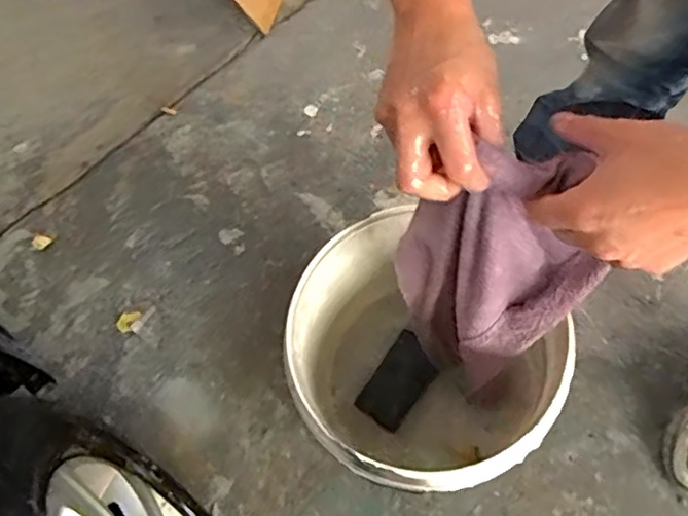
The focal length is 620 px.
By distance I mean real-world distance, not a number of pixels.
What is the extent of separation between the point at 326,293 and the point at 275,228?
1.294 ft

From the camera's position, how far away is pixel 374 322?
87.2 centimetres

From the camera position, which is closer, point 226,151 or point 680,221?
point 680,221

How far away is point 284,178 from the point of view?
117.1 centimetres

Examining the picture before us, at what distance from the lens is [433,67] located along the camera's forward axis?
376 mm

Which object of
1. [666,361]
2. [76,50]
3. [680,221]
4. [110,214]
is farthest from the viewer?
[76,50]

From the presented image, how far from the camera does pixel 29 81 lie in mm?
1321

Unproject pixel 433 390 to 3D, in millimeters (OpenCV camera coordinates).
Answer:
(121, 179, 827)

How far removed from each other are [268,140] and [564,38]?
0.627 metres

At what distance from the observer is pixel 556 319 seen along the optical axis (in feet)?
1.801

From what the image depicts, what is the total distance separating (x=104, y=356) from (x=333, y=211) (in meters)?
0.457

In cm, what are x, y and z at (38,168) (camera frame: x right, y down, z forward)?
(-58.9, -17.4, 123.7)

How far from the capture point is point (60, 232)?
3.839 ft

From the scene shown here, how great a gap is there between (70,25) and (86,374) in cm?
81.2

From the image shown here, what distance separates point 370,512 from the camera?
90.0 cm

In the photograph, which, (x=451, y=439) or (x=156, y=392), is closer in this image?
(x=451, y=439)

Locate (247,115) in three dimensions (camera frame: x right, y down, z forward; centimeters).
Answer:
(-19.2, -28.5, 124.8)

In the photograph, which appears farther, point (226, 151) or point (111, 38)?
point (111, 38)

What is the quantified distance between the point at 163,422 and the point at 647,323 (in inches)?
31.38

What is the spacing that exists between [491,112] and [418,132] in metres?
0.053

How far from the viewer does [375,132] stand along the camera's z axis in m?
1.171

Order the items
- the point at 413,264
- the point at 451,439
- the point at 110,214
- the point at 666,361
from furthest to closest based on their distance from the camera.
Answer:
the point at 110,214 > the point at 666,361 > the point at 451,439 > the point at 413,264

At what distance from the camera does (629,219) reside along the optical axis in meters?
0.341
